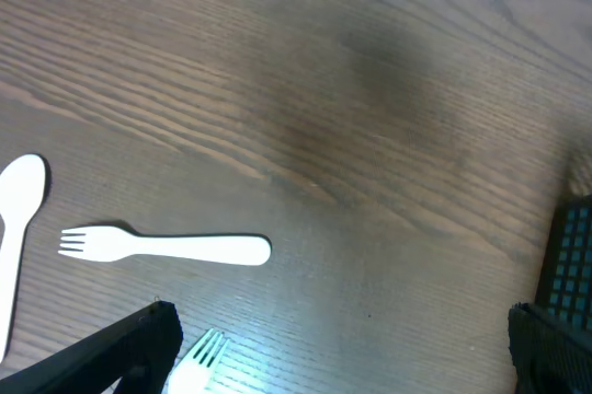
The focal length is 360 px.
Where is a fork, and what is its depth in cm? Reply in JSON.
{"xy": [167, 246], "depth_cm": 28.1}
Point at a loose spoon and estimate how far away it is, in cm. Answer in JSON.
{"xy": [13, 213], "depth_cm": 27.1}
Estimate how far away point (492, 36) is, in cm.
34.6
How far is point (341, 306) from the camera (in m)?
0.293
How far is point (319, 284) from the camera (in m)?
0.293
